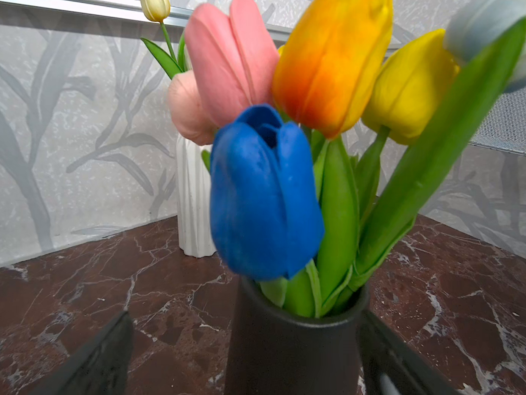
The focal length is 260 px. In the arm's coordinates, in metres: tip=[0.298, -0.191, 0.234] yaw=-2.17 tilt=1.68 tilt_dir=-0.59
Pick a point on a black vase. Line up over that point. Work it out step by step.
Black vase: pixel (291, 359)
Spot straight below the gripper: (242, 327)
Gap right in the image: about 0.024 m
Gap up in the image: about 0.013 m (as if seen from straight overhead; perspective puts the point's pixel below the landing spot)
Image right, in the arm's axes = (cos(yaw), sin(yaw)) = (cos(-2.17), sin(-2.17)) = (-0.564, -0.826)
Image up, in the arm's axes = (-sin(yaw), cos(yaw)) = (0.826, -0.564)
Move = gap right * image right + gap up * image up = 0.024 * (-0.564, -0.826) + 0.013 * (0.826, -0.564) = (-0.003, -0.027) m
New position = tip + move = (0.298, -0.191) + (-0.003, -0.027) = (0.295, -0.218) m
Length of the move = sqrt((-0.003)^2 + (-0.027)^2) = 0.027 m
Already lined up (within 0.02 m)? 0.027 >= 0.02, so no
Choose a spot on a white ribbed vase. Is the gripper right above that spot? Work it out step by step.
White ribbed vase: pixel (193, 205)
Spot straight below the gripper: (242, 327)
Gap right in the image: about -0.080 m
Gap up in the image: about 0.319 m
Image right, in the arm's axes = (cos(yaw), sin(yaw)) = (cos(-2.17), sin(-2.17)) = (-0.564, -0.826)
Image up, in the arm's axes = (-sin(yaw), cos(yaw)) = (0.826, -0.564)
Move = gap right * image right + gap up * image up = -0.080 * (-0.564, -0.826) + 0.319 * (0.826, -0.564) = (0.309, -0.114) m
New position = tip + move = (0.298, -0.191) + (0.309, -0.114) = (0.607, -0.305) m
Length of the move = sqrt(0.309^2 + (-0.114)^2) = 0.329 m
Lined up (within 0.02 m)? 0.329 >= 0.02, so no
